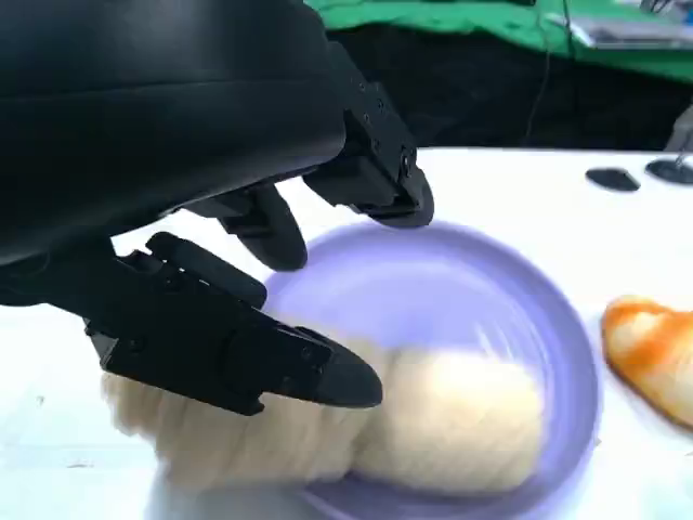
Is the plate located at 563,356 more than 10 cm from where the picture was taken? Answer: yes
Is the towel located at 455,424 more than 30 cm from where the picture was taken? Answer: no
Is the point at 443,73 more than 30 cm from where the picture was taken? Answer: yes
